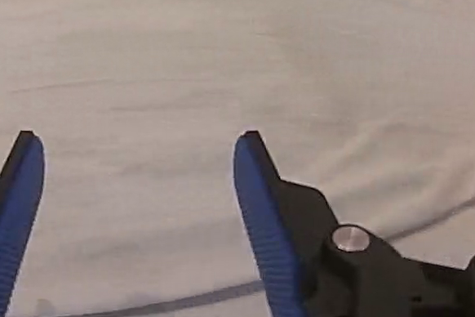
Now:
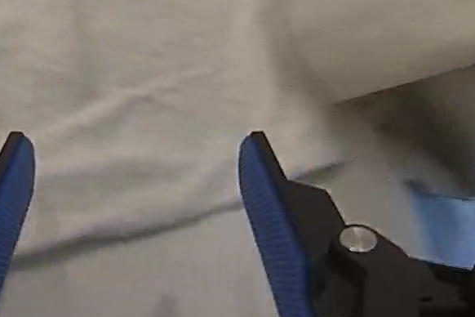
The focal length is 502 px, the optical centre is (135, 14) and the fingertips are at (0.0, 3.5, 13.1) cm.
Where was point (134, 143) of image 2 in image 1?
[390, 162]
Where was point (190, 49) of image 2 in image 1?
[424, 77]
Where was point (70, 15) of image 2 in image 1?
[319, 70]
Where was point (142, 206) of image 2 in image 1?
[401, 211]
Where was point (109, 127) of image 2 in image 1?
[369, 153]
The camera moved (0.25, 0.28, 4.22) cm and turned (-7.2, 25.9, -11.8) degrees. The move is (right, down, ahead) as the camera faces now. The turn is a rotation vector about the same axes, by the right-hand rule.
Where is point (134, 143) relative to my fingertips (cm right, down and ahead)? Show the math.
In image 1: (390, 162)
Lens distortion: too large to triangulate
Depth: about 16.5 cm
Right of the camera = (x - centre x) * depth / focal length = (134 - 135) * 16.5 / 502 = 0.0 cm
Down from the camera = (y - centre y) * depth / focal length = (143 - 14) * 16.5 / 502 = 4.2 cm
Offset = (right, down, depth) - fingertips = (0.0, 4.2, 16.5) - (0.0, 3.5, 13.1) = (0.0, 0.7, 3.4) cm
If I closed now, would that point be between the fingertips? no
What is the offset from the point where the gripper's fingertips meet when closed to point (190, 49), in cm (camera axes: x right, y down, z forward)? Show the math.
In image 1: (424, 77)
Lens distortion: too large to triangulate
Depth: about 20.2 cm
Right of the camera = (x - centre x) * depth / focal length = (190 - 135) * 20.2 / 502 = 2.2 cm
Down from the camera = (y - centre y) * depth / focal length = (49 - 14) * 20.2 / 502 = 1.4 cm
Offset = (right, down, depth) - fingertips = (2.2, 1.4, 20.2) - (0.0, 3.5, 13.1) = (2.2, -2.1, 7.1) cm
If I closed now, would that point be between the fingertips? no
